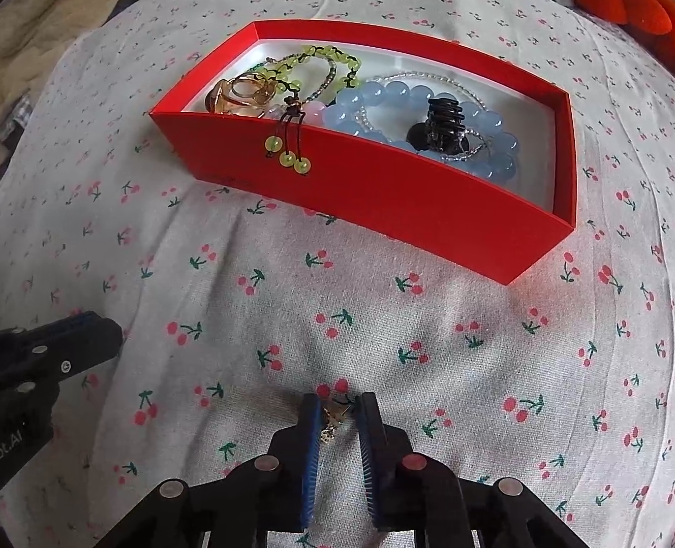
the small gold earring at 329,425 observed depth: 11.2 cm
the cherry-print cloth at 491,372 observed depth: 11.1 cm
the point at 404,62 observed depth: 13.5 cm
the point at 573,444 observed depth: 9.4 cm
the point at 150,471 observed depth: 10.4 cm
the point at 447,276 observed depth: 13.2 cm
